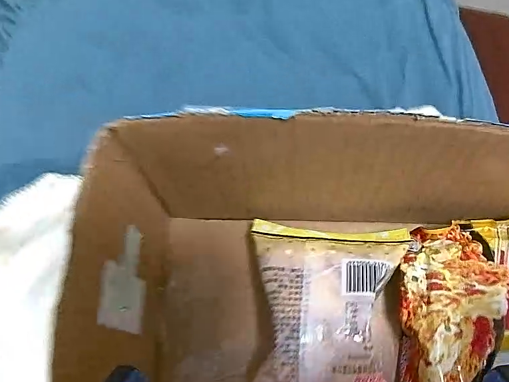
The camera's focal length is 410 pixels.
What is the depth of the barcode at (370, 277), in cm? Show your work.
Physical span ≈ 2.2 cm
Endpoints: (342, 277), (387, 277)
Span in the image = 387 − 342 = 45 px
Distance = focal length × physical span / span in the image = 410 × 2.2 / 45 = 20.0 cm
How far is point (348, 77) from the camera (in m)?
0.69
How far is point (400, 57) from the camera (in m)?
0.71
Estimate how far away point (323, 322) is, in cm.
19.7
